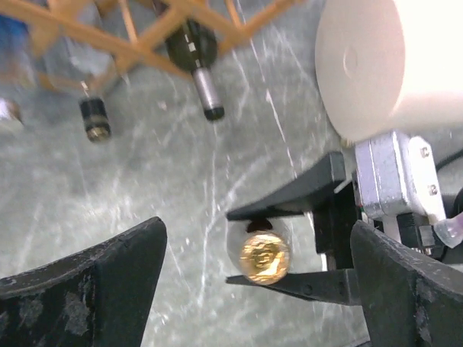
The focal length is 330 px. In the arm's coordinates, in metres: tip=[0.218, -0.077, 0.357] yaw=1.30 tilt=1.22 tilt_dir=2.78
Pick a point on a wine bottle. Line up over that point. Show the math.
Wine bottle: pixel (192, 45)
Where the gripper would land: (212, 271)
Offset right in the image ≈ -0.053 m
Offset up in the image ≈ 0.297 m
Image right, in the arm's axes = (cos(yaw), sin(yaw)) = (cos(1.30), sin(1.30)) = (0.267, 0.964)
Image up, in the arm's axes = (-sin(yaw), cos(yaw)) = (-0.964, 0.267)
Move = offset right × image right + offset up × image up = -0.053 × (0.267, 0.964) + 0.297 × (-0.964, 0.267) = (-0.300, 0.028) m
Goal = tip + move = (0.218, -0.077) + (-0.300, 0.028) = (-0.082, -0.049) m
Distance to move = √((-0.300)² + 0.028²) = 0.301 m
Already lined up (within 0.02 m)? 0.301 ≥ 0.02, so no
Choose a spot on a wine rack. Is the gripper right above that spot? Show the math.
Wine rack: pixel (50, 20)
Where the gripper would land: (212, 271)
Offset right in the image ≈ -0.198 m
Offset up in the image ≈ 0.245 m
Image right, in the arm's axes = (cos(yaw), sin(yaw)) = (cos(1.30), sin(1.30)) = (0.267, 0.964)
Image up, in the arm's axes = (-sin(yaw), cos(yaw)) = (-0.964, 0.267)
Move = offset right × image right + offset up × image up = -0.198 × (0.267, 0.964) + 0.245 × (-0.964, 0.267) = (-0.289, -0.125) m
Goal = tip + move = (0.218, -0.077) + (-0.289, -0.125) = (-0.071, -0.202) m
Distance to move = √((-0.289)² + (-0.125)²) = 0.315 m
Lined up (within 0.02 m)? 0.315 ≥ 0.02, so no
